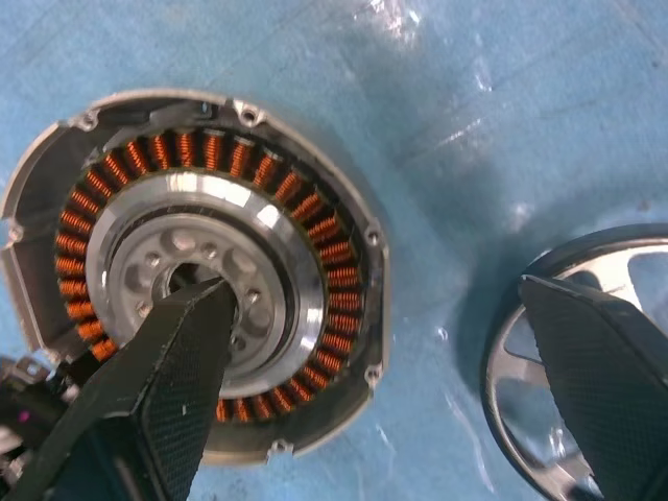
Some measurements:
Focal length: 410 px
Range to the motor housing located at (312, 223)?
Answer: 9.6 centimetres
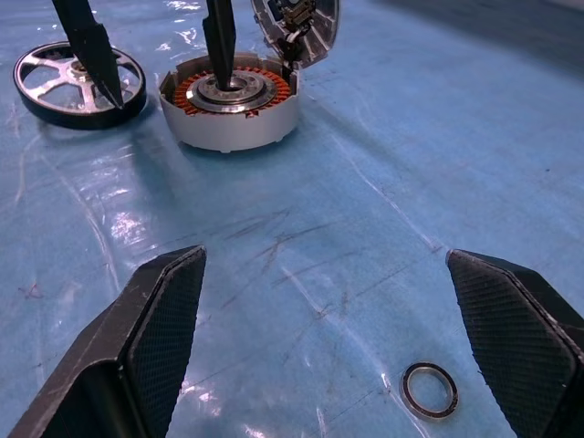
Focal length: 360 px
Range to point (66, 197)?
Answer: 20.9 centimetres
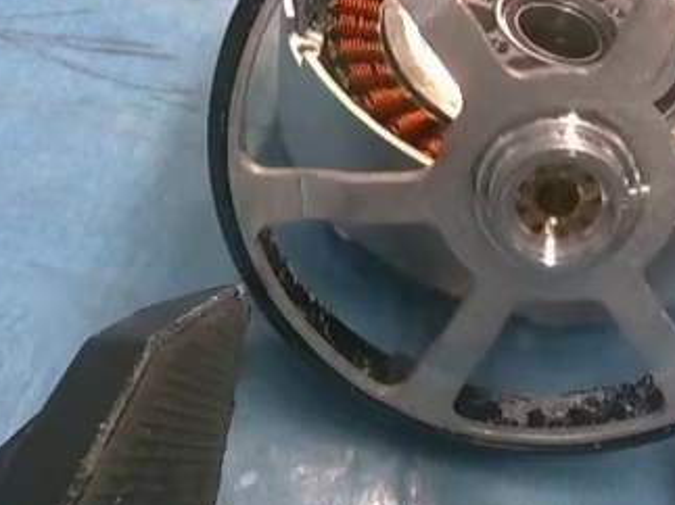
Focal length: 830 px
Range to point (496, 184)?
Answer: 9.2 centimetres
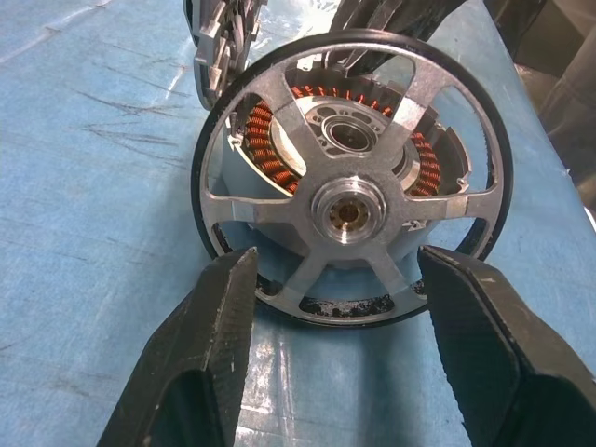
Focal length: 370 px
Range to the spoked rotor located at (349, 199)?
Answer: 9.7 centimetres
